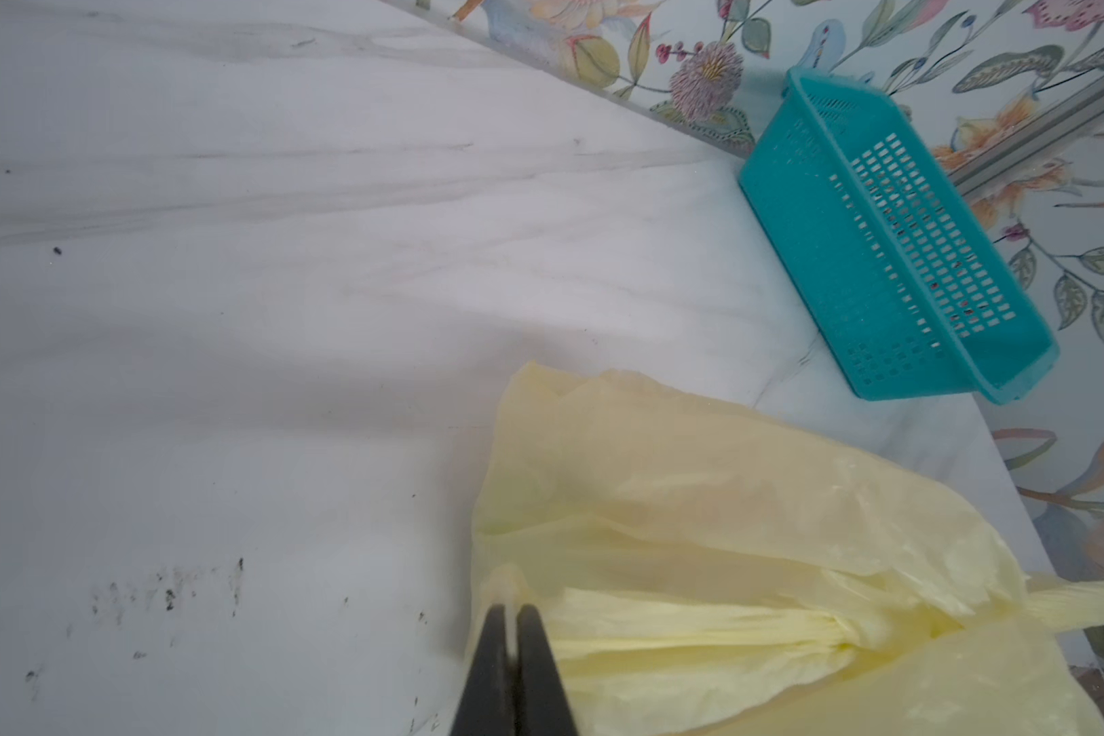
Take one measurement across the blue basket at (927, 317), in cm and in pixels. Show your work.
Actual size ~ 29.9 cm
Edge pixels: (781, 106), (972, 390)
Size in the image = sqrt((972 - 781)**2 + (390 - 106)**2) = 342 px
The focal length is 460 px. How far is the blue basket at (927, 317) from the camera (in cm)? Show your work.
Distance from the camera = focal length * actual size / size in the image = 460 * 29.9 / 342 = 40.2 cm
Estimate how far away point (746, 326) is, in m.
0.435
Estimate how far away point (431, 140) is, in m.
0.344
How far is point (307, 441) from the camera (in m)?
0.232
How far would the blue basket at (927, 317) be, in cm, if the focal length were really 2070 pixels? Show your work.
Distance from the camera = focal length * actual size / size in the image = 2070 * 29.9 / 342 = 181.0 cm
